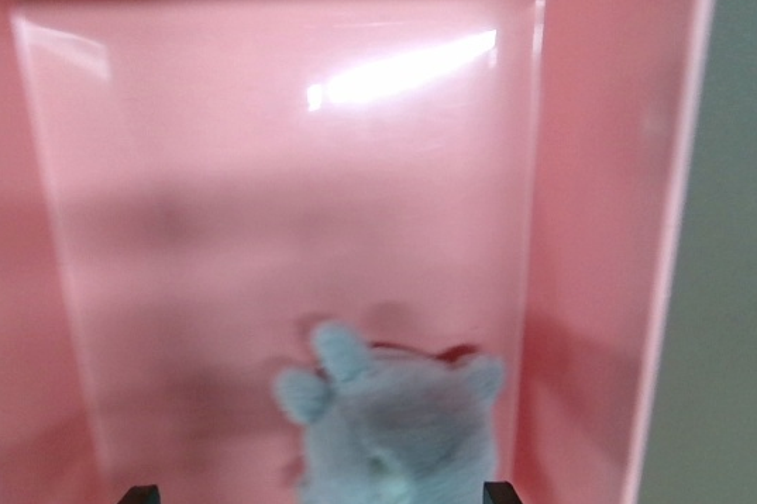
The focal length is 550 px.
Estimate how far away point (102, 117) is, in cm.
23.3
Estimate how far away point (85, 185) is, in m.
0.242
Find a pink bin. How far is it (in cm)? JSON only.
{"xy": [178, 159], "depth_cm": 23.8}
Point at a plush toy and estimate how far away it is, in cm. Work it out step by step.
Location: (401, 448)
Edge pixels: (307, 464), (491, 473)
Span in pixels = √((491 − 307)² + (473 − 464)²) = 184 px
True span ≈ 7.7 cm
Distance from the camera = focal length × true span ÷ span in pixels = 550 × 7.7 ÷ 184 = 23.0 cm
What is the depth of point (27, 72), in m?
0.227
